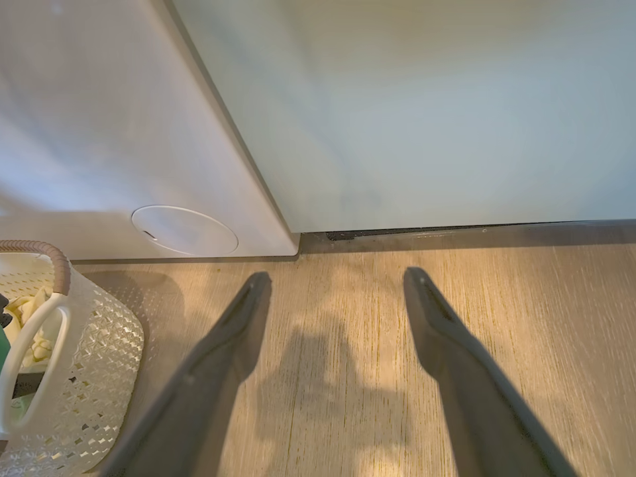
State how much farther from the camera the surface at 161,132 is than the surface at 433,55.
1. 64 mm 2. 40 mm 3. 104 mm 4. 169 mm
Answer: 1
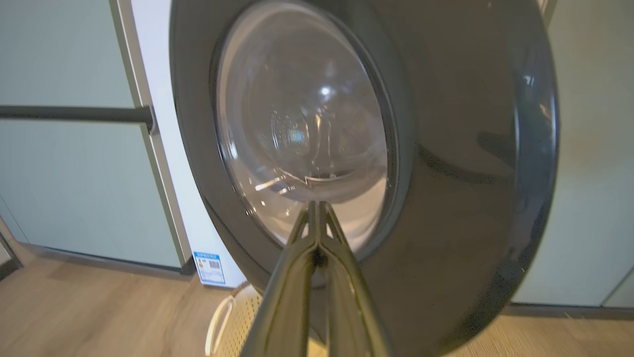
State how much farther from the camera the surface at 61,296 is than the surface at 63,165.
1. 131 mm 2. 60 mm
Answer: 1
